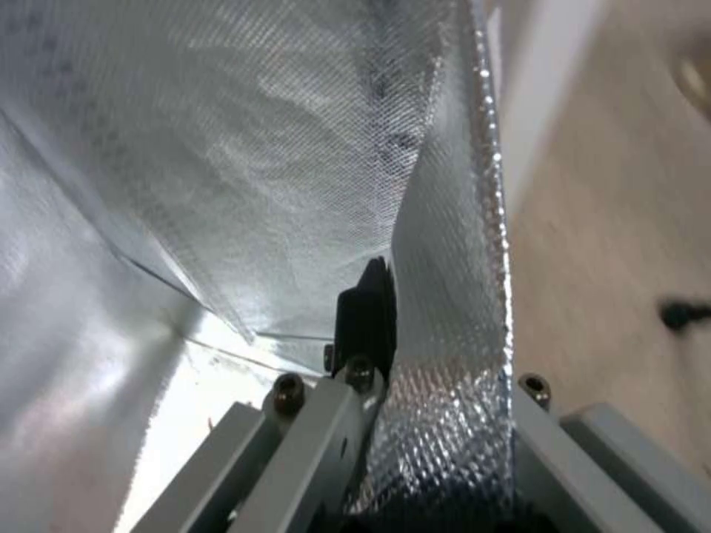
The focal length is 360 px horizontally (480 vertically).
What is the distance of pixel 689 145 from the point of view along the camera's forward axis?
45.0cm

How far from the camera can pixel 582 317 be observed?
0.349 meters

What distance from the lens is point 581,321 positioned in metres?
0.349

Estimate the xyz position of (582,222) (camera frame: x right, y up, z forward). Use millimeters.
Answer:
(238, 37, 386)

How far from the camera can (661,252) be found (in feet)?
1.259

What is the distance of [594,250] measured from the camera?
0.372 metres

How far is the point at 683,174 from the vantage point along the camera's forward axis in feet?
1.410

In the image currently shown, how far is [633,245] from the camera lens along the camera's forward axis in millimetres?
380

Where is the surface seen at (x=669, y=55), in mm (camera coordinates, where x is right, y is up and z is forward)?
(445, 231, 519)

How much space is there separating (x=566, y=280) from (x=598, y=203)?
9.5 centimetres

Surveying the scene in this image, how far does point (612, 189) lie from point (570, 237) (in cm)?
8.9

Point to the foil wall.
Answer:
(444, 297)

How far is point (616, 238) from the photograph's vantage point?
0.381 meters
